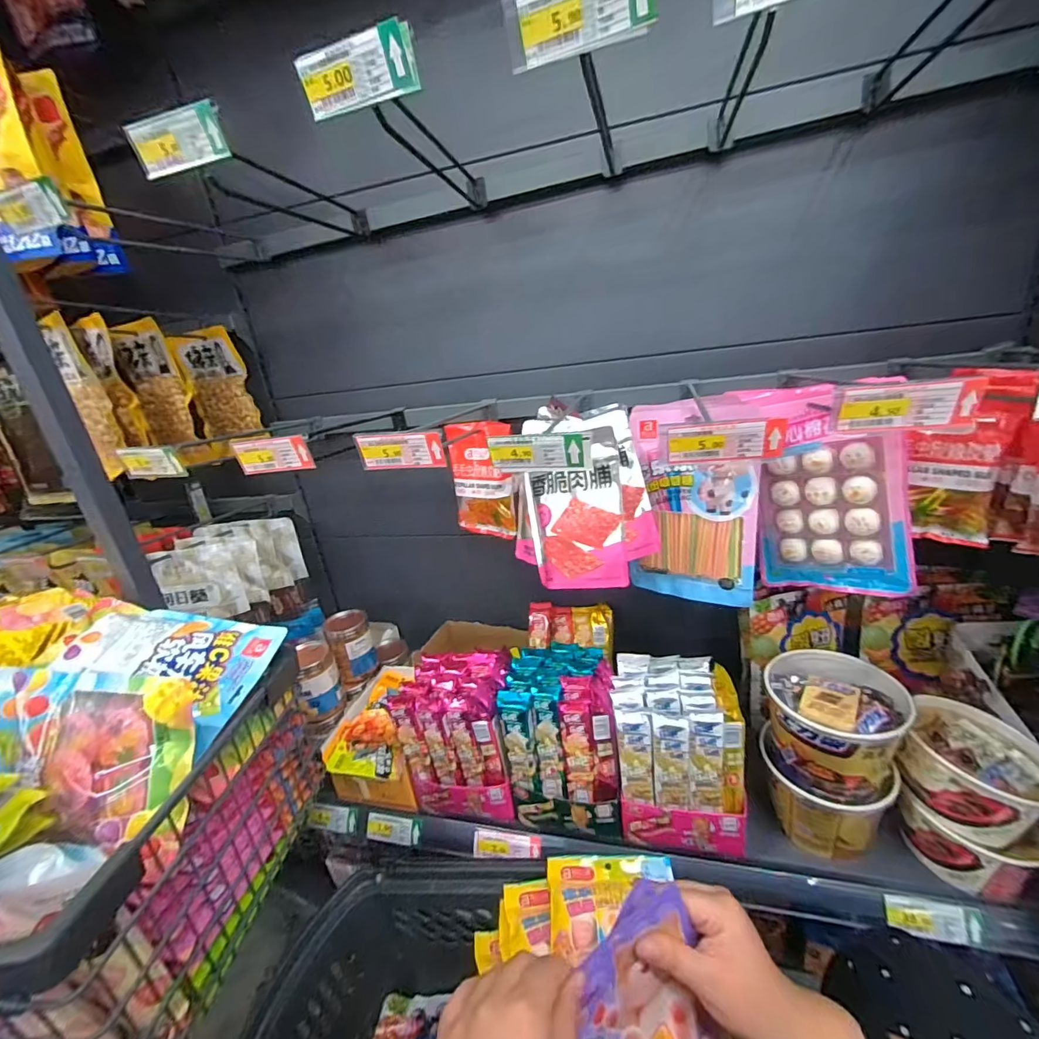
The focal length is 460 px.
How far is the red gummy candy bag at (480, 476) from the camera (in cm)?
75.1
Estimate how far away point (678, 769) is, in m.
0.57
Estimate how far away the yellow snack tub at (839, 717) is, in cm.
58.7
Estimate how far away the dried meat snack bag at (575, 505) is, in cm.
57.4
